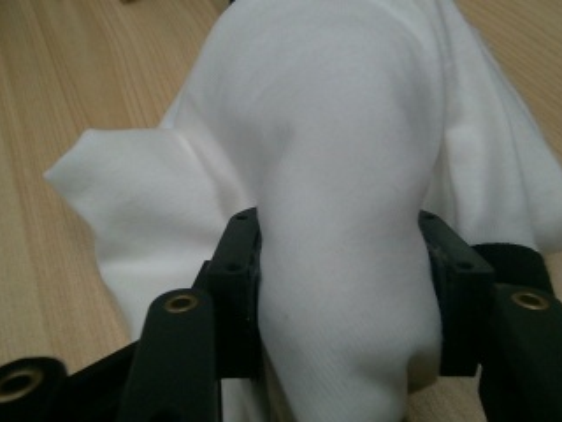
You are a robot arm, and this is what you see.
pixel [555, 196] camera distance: 9.5 cm
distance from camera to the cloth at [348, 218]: 6.8 cm
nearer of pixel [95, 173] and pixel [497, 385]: Pixel [497, 385]
